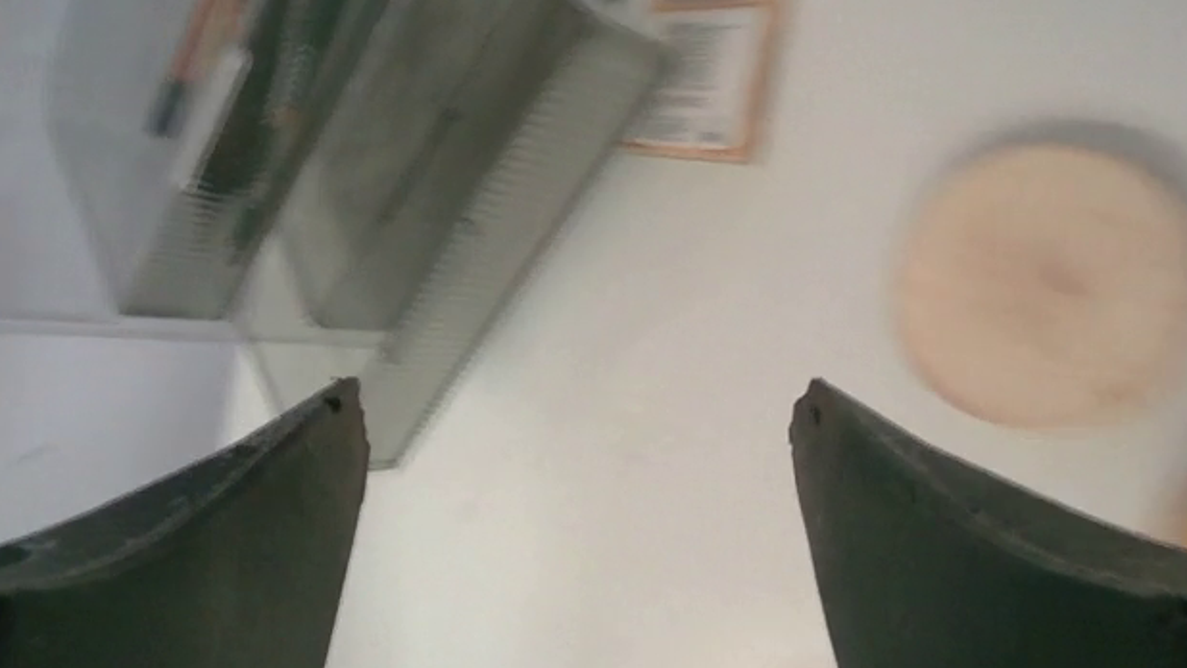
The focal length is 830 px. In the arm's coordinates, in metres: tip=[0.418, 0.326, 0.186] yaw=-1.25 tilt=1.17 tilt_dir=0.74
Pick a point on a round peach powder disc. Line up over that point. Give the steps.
Round peach powder disc: pixel (1059, 252)
Going straight down, the gripper lands at: (938, 389)
Gap right in the image ~ 0.038 m
Gap up in the image ~ 0.041 m
Image right, in the arm's axes = (cos(yaw), sin(yaw)) = (cos(-1.25), sin(-1.25)) = (0.315, -0.949)
Image up, in the arm's axes = (-sin(yaw), cos(yaw)) = (0.949, 0.315)
Move = gap right * image right + gap up * image up = 0.038 * (0.315, -0.949) + 0.041 * (0.949, 0.315) = (0.051, -0.023) m
New position = tip + move = (0.418, 0.326) + (0.051, -0.023) = (0.469, 0.303) m
Length of the move = sqrt(0.051**2 + (-0.023)**2) = 0.056 m
Already lined up (within 0.02 m)? 0.056 >= 0.02, so no
